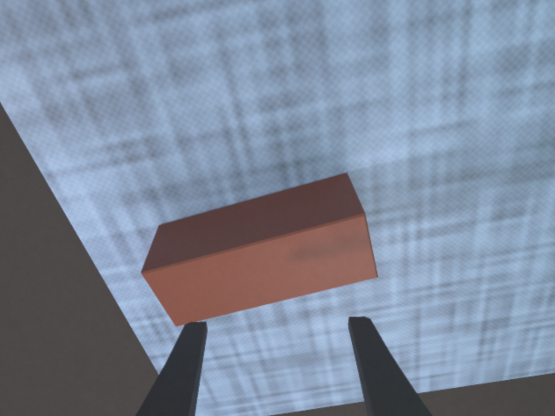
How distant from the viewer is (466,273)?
173 millimetres

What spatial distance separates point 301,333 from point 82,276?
0.104 meters

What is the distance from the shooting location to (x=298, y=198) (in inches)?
5.38

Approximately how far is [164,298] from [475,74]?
12.9 cm

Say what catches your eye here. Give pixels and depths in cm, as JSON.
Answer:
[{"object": "block", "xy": [261, 251], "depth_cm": 12.4}]

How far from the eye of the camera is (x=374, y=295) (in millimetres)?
177

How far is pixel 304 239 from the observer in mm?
122

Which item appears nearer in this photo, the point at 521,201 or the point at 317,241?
the point at 317,241

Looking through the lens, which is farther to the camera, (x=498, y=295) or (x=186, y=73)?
(x=498, y=295)

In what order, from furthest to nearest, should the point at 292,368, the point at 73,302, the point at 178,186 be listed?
the point at 292,368
the point at 73,302
the point at 178,186

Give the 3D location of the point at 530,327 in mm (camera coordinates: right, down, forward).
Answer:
(129, 61, 195)

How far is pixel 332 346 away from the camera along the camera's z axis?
0.640 feet

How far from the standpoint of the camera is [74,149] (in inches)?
5.23

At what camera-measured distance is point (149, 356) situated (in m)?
0.193

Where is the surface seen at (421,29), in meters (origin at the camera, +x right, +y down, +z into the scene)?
(0.044, -0.055, 0.117)

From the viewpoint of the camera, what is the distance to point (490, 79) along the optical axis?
0.127 m

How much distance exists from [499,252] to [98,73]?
17.2 cm
